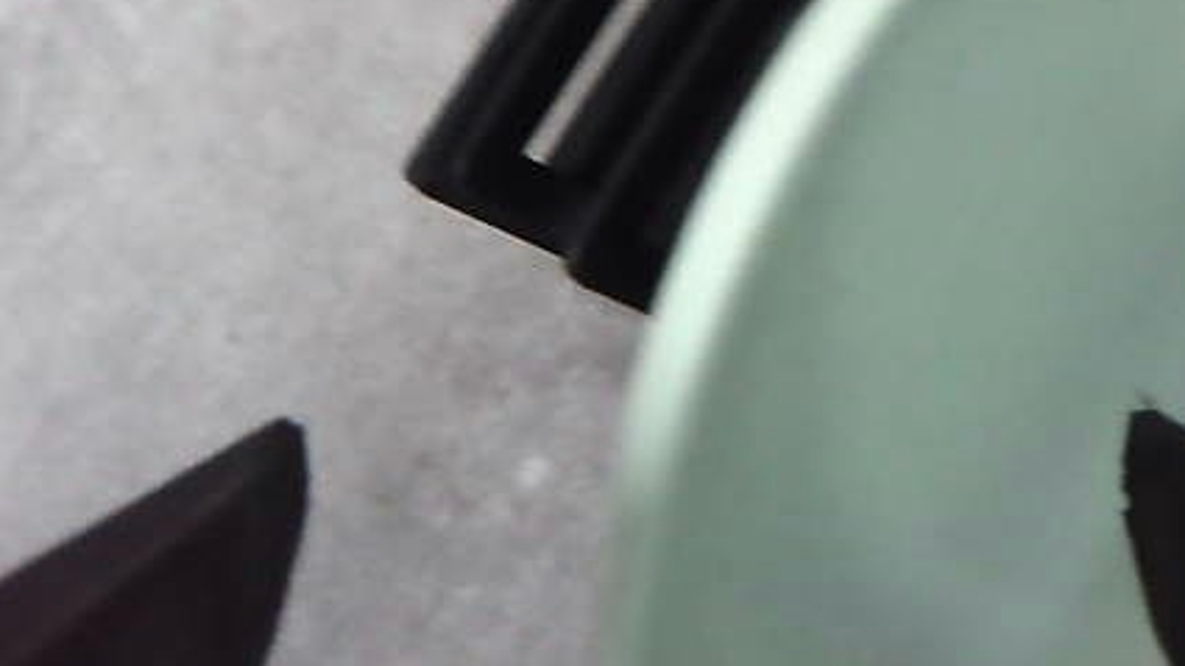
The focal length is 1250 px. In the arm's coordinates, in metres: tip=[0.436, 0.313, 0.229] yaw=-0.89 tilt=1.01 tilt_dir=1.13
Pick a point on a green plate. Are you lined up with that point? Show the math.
Green plate: at (1175, 110)
Where the gripper would land if lowered straight down: (721, 457)
Error right in the picture ≈ 0.039 m
Error up in the picture ≈ 0.050 m
Picture right, in the arm's axes = (cos(yaw), sin(yaw)) = (cos(-0.89), sin(-0.89)) = (0.629, -0.777)
Picture up, in the arm's axes = (-sin(yaw), cos(yaw)) = (0.777, 0.629)
Move = error right · picture right + error up · picture up = 0.039 · (0.629, -0.777) + 0.050 · (0.777, 0.629) = (0.063, 0.001) m
Target = tip + move = (0.436, 0.313) + (0.063, 0.001) = (0.499, 0.314) m
Length of the move = √(0.063² + 0.001²) = 0.063 m
Lined up (within 0.02 m)? 0.063 ≥ 0.02, so no
